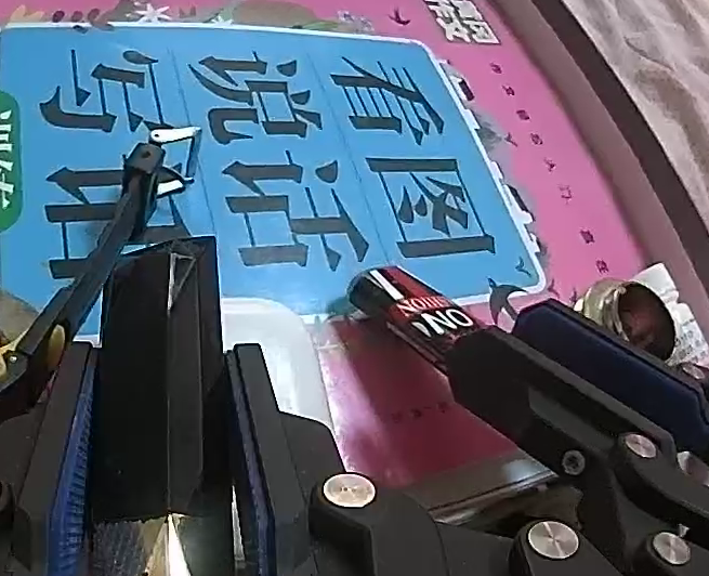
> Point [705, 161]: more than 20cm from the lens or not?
yep
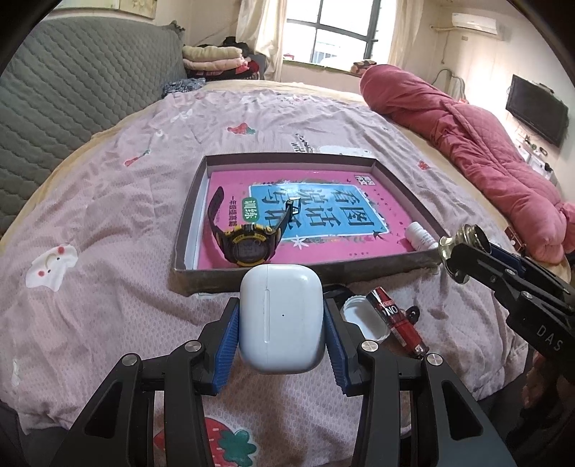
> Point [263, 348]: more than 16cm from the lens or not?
nope
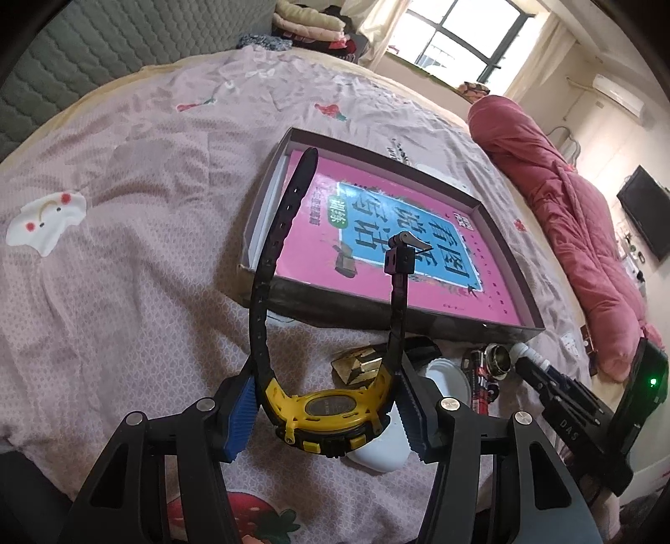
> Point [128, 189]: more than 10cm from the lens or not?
yep
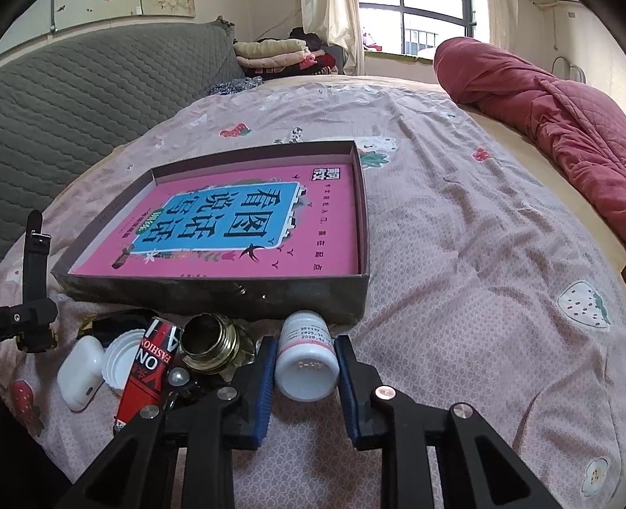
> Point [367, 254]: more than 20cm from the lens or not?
nope
